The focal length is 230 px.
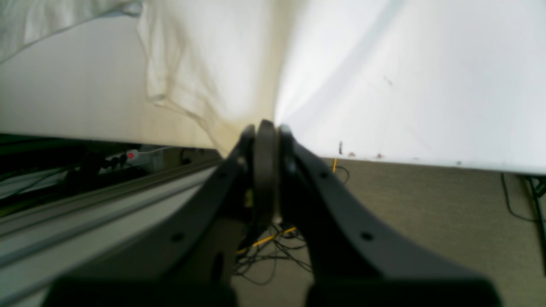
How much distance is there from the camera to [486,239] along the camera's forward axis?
0.729 m

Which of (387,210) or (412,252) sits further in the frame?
(387,210)

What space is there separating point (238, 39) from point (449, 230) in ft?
2.983

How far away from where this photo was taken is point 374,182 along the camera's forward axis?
0.848 meters

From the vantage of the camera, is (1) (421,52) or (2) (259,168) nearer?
(2) (259,168)

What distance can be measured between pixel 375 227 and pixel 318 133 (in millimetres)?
101

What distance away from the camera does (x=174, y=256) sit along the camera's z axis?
0.051 metres

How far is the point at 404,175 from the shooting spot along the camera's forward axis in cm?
81.0

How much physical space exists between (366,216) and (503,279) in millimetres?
1030

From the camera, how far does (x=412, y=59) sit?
13.8cm

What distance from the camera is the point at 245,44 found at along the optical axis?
0.175 meters

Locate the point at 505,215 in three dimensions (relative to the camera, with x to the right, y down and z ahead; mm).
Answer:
(709, 189, 707)

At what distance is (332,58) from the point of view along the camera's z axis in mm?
150

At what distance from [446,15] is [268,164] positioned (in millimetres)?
134

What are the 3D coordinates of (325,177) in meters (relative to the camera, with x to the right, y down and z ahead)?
(0.018, 0.008, 0.084)

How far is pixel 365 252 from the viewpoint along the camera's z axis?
0.170 feet

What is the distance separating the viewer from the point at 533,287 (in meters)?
0.695

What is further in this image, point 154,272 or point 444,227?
point 444,227

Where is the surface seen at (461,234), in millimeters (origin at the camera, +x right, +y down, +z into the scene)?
(609, 263, 753)

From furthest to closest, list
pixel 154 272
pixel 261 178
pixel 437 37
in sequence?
pixel 437 37, pixel 261 178, pixel 154 272

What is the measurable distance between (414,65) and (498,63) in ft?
0.133

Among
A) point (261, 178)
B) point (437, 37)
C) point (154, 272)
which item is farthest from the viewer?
point (437, 37)

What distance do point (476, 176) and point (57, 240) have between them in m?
0.977
